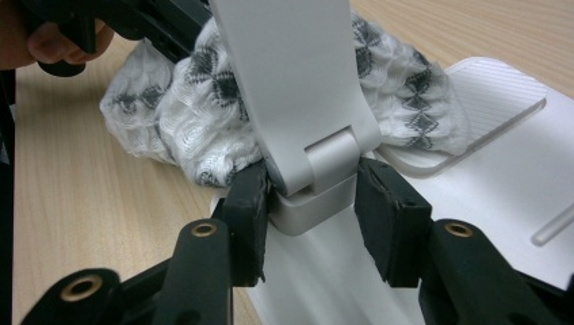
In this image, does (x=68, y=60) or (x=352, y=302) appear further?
(x=68, y=60)

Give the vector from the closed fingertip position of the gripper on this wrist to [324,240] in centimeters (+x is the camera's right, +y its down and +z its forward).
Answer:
(0.5, 1.9, -0.8)

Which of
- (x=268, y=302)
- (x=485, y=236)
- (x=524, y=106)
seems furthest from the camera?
(x=524, y=106)

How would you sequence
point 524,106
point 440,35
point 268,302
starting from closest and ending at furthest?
point 268,302
point 524,106
point 440,35

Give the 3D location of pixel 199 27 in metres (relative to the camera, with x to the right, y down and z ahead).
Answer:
(-0.029, -0.046, 0.098)

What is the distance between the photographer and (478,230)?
0.064 metres

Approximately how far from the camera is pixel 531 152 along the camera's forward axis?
12.5cm

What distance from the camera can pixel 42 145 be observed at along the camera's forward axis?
175 mm

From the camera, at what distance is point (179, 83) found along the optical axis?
0.087m

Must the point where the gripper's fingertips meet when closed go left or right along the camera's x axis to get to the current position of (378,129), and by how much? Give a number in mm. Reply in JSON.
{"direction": "right", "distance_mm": 20}

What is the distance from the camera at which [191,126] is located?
9.2 cm

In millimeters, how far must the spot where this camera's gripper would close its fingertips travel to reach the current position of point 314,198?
17

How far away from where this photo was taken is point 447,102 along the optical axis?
11.5 centimetres

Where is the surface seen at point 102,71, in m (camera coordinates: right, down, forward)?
(-0.139, -0.070, 0.221)

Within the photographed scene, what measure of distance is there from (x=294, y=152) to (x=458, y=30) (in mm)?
199

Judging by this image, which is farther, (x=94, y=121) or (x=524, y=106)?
(x=94, y=121)

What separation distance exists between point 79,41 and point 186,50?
5.5 cm

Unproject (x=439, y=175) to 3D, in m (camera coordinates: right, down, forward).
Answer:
(0.059, 0.005, 0.112)

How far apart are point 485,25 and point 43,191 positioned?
30.2 centimetres

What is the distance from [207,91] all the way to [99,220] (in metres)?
0.097

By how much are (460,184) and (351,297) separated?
0.058 m

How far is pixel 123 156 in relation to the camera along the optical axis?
16.3cm

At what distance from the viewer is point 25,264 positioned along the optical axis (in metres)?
0.127

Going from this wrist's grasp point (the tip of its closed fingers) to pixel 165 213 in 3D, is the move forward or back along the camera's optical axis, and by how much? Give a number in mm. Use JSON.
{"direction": "forward", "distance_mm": 25}

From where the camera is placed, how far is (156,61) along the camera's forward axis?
0.117 m

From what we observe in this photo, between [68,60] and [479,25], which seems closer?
[68,60]
